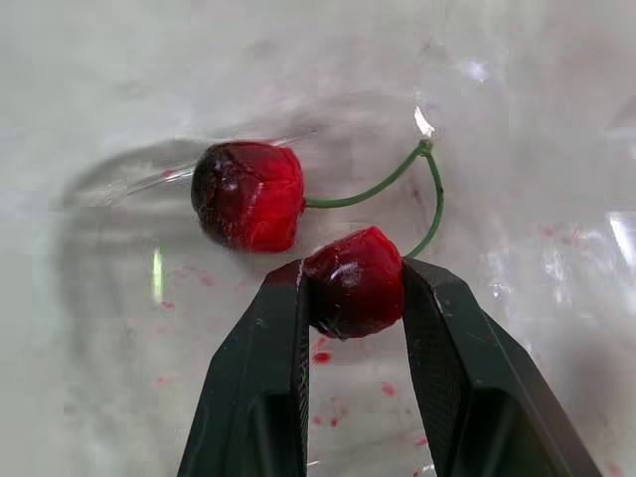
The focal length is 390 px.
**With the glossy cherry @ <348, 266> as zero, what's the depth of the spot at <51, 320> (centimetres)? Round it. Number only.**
3

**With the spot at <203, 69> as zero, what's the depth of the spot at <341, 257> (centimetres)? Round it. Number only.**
-3

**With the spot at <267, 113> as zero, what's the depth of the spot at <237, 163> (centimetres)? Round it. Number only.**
-2

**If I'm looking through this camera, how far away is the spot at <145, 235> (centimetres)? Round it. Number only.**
12

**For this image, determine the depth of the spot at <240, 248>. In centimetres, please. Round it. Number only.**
10

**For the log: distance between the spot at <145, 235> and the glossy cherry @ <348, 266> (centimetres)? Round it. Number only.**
7

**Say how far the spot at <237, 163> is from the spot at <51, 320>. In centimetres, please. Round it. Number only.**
8

